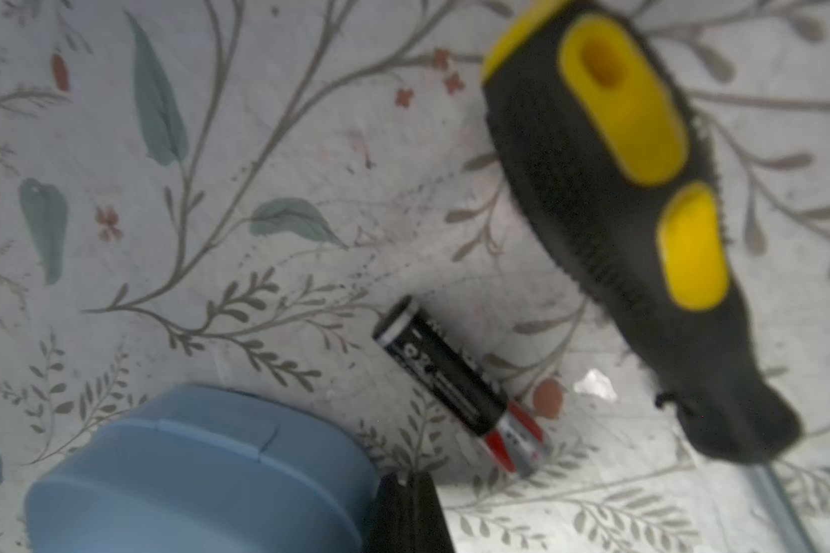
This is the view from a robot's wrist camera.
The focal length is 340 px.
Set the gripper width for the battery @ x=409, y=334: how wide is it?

Probably around 11mm.

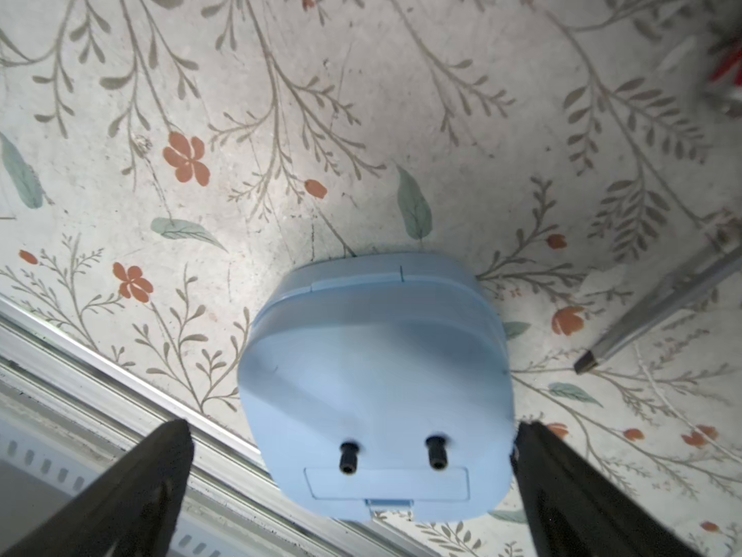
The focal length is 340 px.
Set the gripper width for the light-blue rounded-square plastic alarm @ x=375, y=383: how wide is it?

Probably around 87mm.

